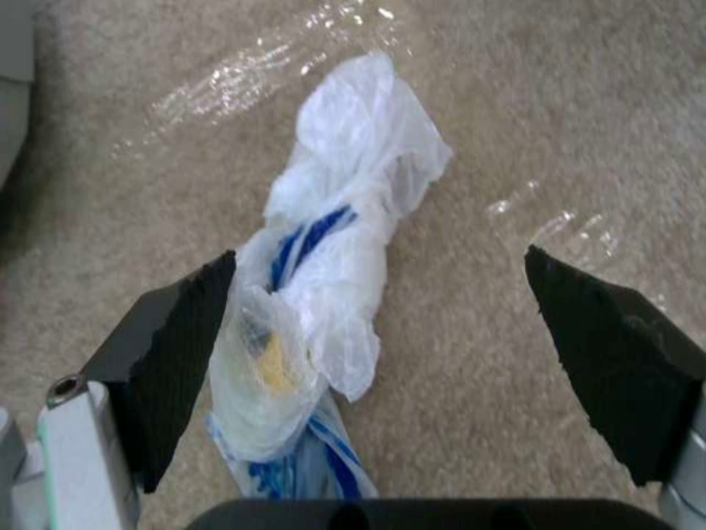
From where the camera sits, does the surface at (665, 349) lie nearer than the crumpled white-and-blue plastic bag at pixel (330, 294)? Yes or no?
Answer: Yes.
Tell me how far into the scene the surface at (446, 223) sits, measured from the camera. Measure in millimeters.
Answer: Approx. 178 mm.
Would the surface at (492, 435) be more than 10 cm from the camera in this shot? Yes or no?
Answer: Yes.
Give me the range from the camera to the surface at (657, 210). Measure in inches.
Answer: Approx. 6.6 in.
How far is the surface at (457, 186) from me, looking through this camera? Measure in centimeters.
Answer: Approx. 18.4 cm.
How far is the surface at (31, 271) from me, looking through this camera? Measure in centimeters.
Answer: Approx. 19.5 cm.
